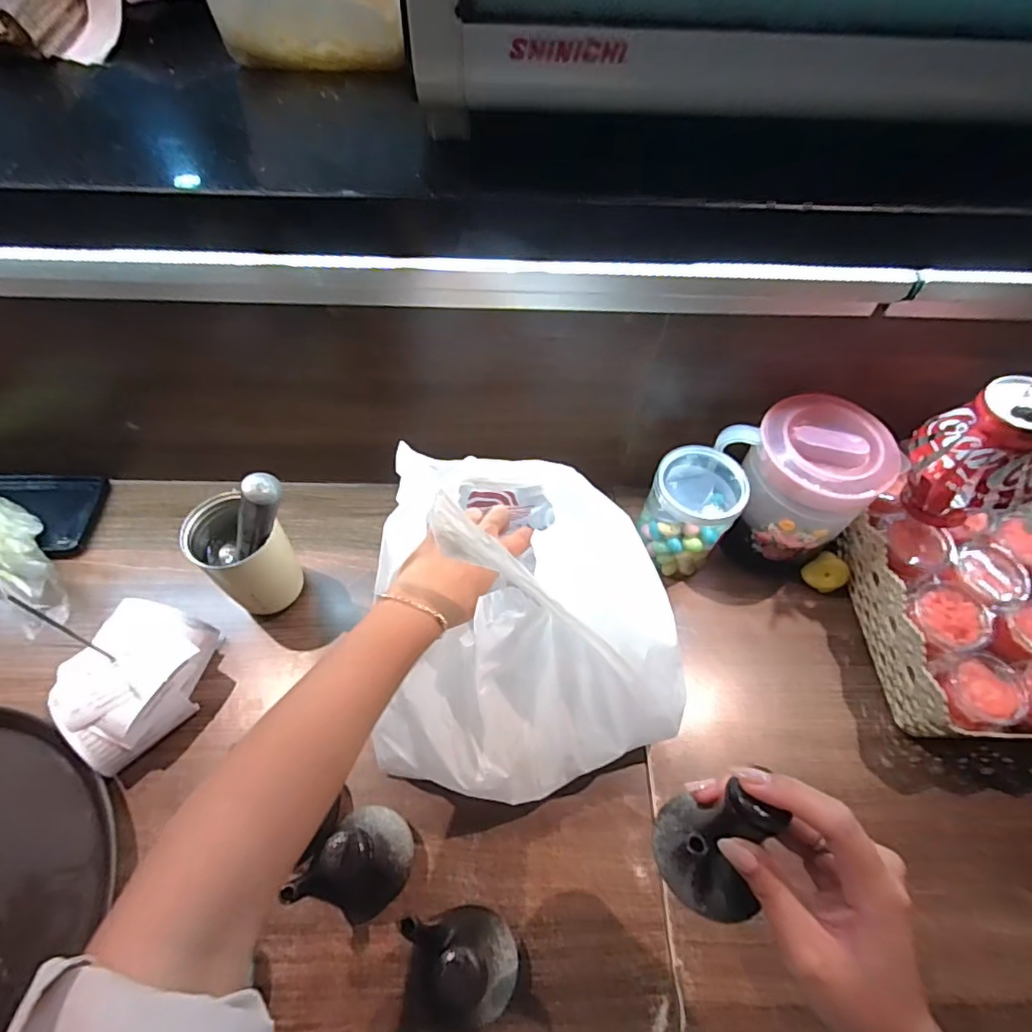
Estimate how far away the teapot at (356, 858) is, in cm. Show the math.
Edges: (378, 805), (293, 903)
True size ≈ 9.4 cm
Size in the image = √((378 − 293)² + (903 − 805)²) = 130 px
Focal length ≈ 560 px
Distance from the camera = focal length × true size ÷ size in the image = 560 × 9.4 ÷ 130 = 40.5 cm
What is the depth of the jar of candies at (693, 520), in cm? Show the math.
Edges: (736, 461), (655, 566)
True size ≈ 13.4 cm
Size in the image = √((736 − 655)² + (566 − 461)²) = 133 px
Distance from the camera = focal length × true size ÷ size in the image = 560 × 13.4 ÷ 133 = 56.4 cm
